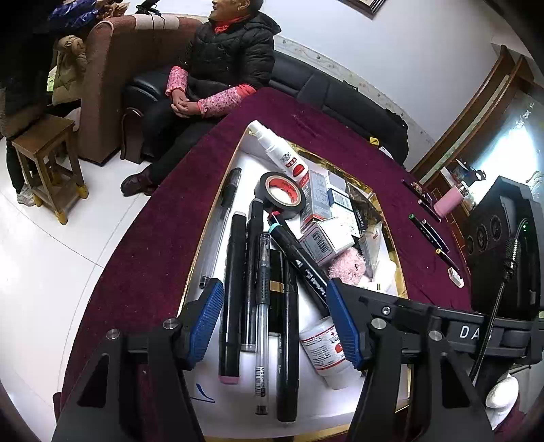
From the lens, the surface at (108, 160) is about 97 cm away.
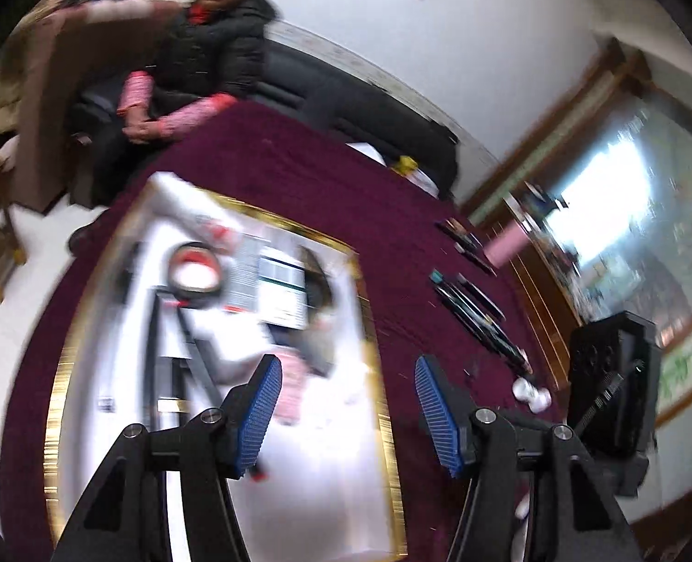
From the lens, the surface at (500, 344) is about 44 cm away.
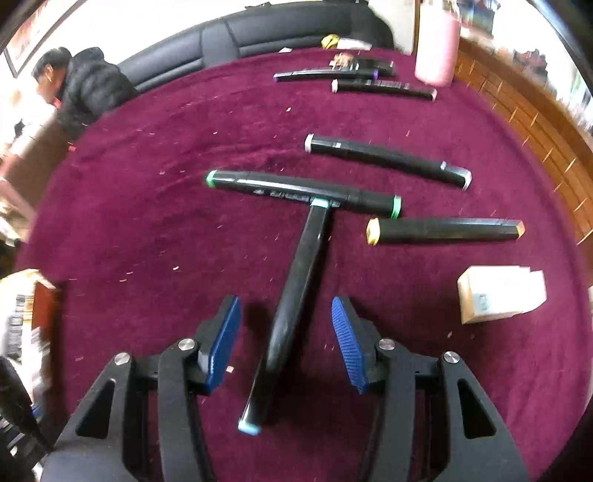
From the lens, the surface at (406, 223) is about 13 cm away.
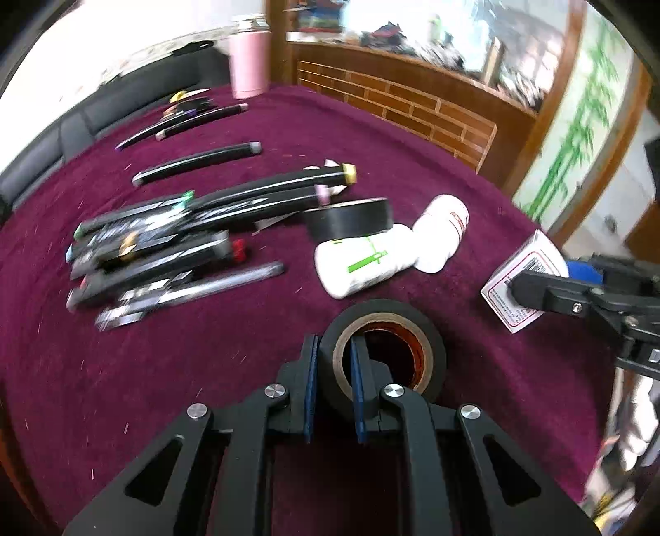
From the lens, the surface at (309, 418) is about 7 cm away.
